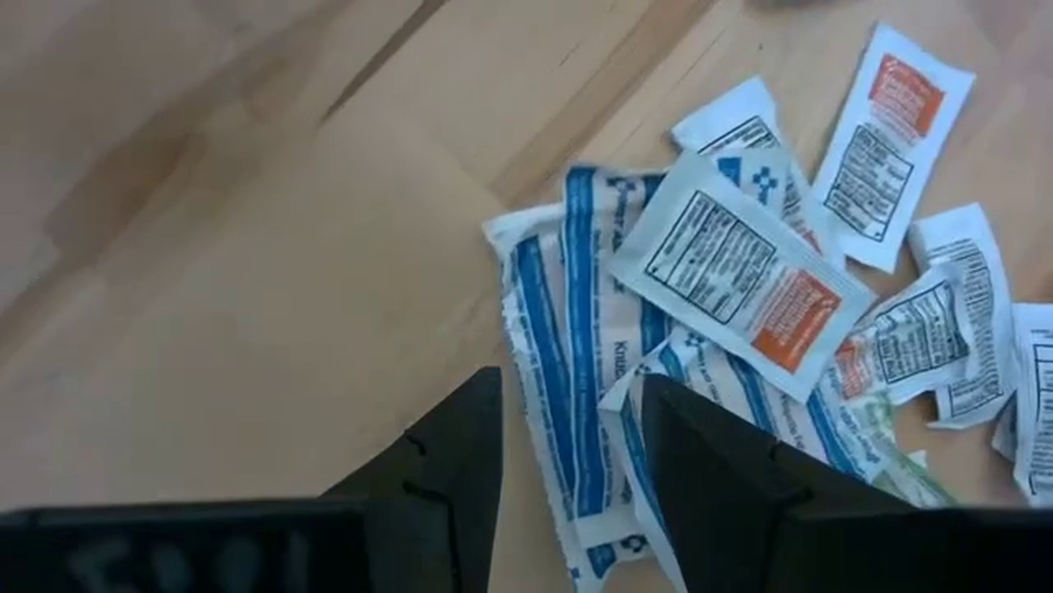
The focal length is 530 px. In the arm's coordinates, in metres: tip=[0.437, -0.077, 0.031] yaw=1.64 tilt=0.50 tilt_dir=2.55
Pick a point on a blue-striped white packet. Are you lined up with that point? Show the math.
Blue-striped white packet: at (560, 356)
Where the gripper would land: (564, 389)
Error right in the image ≈ -0.001 m
Error up in the image ≈ 0.007 m
Image right, in the arm's axes = (cos(yaw), sin(yaw)) = (cos(1.64), sin(1.64)) = (-0.069, 0.998)
Image up, in the arm's axes = (-sin(yaw), cos(yaw)) = (-0.998, -0.069)
Move = error right × image right + error up × image up = -0.001 × (-0.069, 0.998) + 0.007 × (-0.998, -0.069) = (-0.007, -0.001) m
Goal = tip + move = (0.437, -0.077) + (-0.007, -0.001) = (0.430, -0.078) m
Distance to move = √((-0.007)² + (-0.001)²) = 0.007 m
Lined up (within 0.02 m)? 0.007 < 0.02, so yes
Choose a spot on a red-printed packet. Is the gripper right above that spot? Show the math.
Red-printed packet: at (734, 270)
Where the gripper would land: (564, 389)
Error right in the image ≈ 0.042 m
Error up in the image ≈ 0.026 m
Image right, in the arm's axes = (cos(yaw), sin(yaw)) = (cos(1.64), sin(1.64)) = (-0.069, 0.998)
Image up, in the arm's axes = (-sin(yaw), cos(yaw)) = (-0.998, -0.069)
Move = error right × image right + error up × image up = 0.042 × (-0.069, 0.998) + 0.026 × (-0.998, -0.069) = (-0.029, 0.040) m
Goal = tip + move = (0.437, -0.077) + (-0.029, 0.040) = (0.408, -0.037) m
Distance to move = √((-0.029)² + 0.040²) = 0.049 m
Lined up (within 0.02 m)? 0.049 ≥ 0.02, so no
